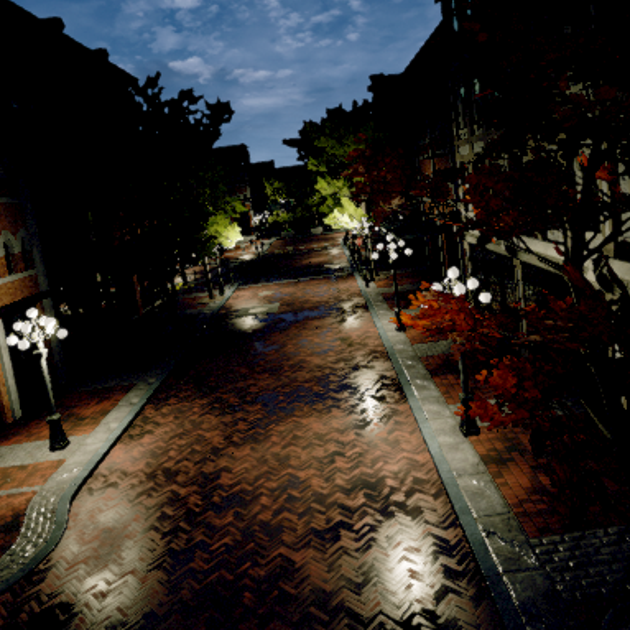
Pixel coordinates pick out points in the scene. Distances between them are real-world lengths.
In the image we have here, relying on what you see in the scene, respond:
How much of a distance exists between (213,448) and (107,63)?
23.2 metres

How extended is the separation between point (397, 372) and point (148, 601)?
912 centimetres

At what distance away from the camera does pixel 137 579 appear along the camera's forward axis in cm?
931

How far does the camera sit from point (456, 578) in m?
8.21

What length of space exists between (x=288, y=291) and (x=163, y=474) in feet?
63.9

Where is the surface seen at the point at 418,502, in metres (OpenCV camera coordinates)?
(1.92, 3.37, 10.07)

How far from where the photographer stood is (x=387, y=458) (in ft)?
38.4

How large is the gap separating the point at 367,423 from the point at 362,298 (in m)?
13.9

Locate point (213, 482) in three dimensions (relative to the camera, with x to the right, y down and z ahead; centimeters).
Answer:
(-214, 351, 1185)

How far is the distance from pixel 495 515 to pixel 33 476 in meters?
10.4

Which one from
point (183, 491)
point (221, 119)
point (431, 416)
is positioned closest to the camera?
point (183, 491)

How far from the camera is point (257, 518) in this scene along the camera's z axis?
34.0 feet

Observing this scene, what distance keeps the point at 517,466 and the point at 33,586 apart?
28.7 feet

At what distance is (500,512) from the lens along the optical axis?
9212mm

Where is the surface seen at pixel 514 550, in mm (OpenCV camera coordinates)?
(3021, 3501, 8345)

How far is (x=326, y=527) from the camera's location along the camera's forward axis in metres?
9.82

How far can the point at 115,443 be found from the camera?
47.3ft

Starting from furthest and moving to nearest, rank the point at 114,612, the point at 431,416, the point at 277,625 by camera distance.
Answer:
the point at 431,416, the point at 114,612, the point at 277,625

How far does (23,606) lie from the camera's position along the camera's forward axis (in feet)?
30.0

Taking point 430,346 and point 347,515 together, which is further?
point 430,346

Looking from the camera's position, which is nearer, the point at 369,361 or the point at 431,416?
the point at 431,416

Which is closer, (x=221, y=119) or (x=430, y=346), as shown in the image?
(x=430, y=346)

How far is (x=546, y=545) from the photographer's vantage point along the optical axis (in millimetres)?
8329
